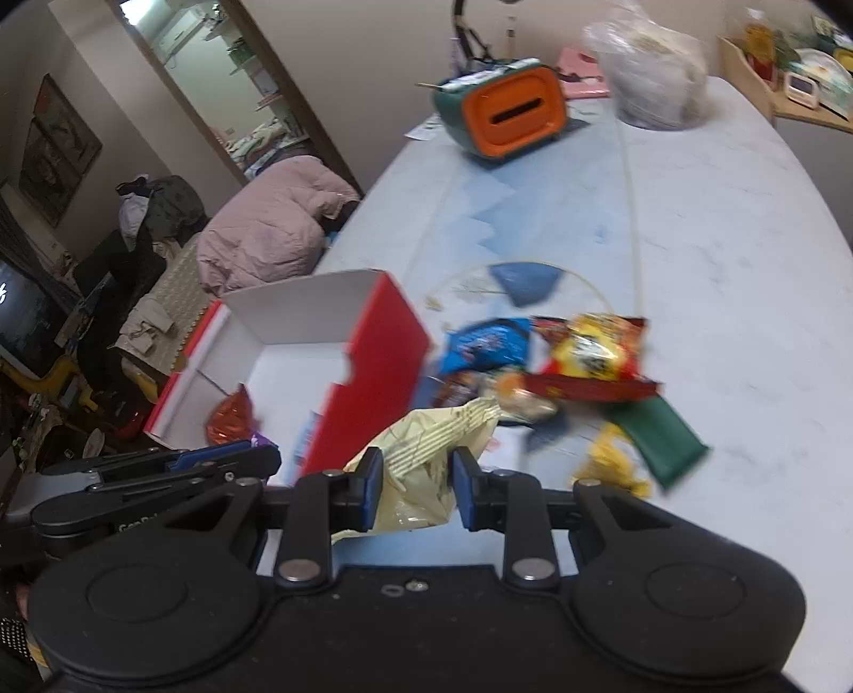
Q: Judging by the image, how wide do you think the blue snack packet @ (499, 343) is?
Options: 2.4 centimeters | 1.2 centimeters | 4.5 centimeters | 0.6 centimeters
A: 4.5 centimeters
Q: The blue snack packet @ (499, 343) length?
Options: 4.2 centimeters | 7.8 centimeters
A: 7.8 centimeters
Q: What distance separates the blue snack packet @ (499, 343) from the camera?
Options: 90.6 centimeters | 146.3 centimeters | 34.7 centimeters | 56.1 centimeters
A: 34.7 centimeters
